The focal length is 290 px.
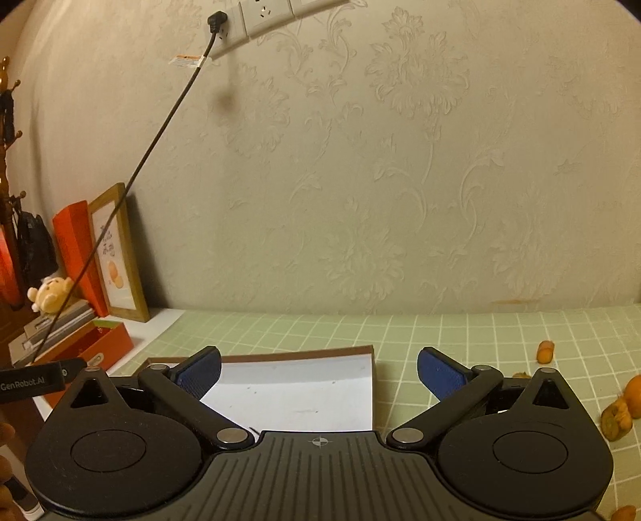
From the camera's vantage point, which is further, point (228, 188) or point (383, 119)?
point (228, 188)

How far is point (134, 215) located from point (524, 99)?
2.677 feet

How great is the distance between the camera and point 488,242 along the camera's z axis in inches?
14.37

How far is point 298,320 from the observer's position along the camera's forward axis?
1.592 ft

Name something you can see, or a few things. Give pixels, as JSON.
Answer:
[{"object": "wall socket", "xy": [261, 15]}]

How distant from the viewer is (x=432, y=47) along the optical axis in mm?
285

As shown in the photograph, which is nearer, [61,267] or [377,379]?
[377,379]

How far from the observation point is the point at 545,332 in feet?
0.991

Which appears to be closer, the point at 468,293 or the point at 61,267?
the point at 468,293

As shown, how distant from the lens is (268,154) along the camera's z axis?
444 mm

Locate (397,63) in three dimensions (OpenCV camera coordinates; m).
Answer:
(0.102, -0.281, 0.315)

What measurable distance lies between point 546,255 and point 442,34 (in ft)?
1.091

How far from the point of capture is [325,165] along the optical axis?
0.416 metres

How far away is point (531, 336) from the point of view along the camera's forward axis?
0.307 m

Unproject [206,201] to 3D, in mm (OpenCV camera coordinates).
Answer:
(-212, -141, 527)

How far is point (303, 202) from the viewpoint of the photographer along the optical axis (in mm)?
454

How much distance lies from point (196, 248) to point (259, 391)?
36.2 centimetres

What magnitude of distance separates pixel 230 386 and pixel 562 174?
1.715 ft
